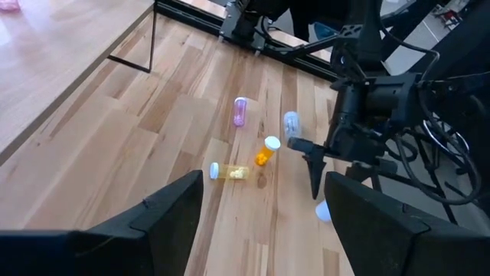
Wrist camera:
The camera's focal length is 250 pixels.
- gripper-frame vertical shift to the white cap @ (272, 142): Down by 10 cm
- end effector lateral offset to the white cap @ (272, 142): Right by 3 cm
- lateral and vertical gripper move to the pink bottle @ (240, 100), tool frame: Left by 2 cm and down by 5 cm
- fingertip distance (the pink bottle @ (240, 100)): 44 cm
